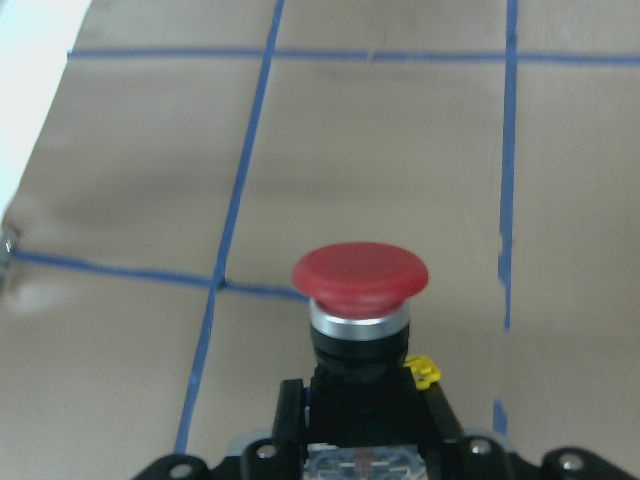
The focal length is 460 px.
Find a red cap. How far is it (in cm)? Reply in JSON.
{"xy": [356, 279], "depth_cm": 12.7}
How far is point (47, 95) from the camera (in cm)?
52.7
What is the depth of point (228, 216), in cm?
42.7
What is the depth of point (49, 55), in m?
0.548
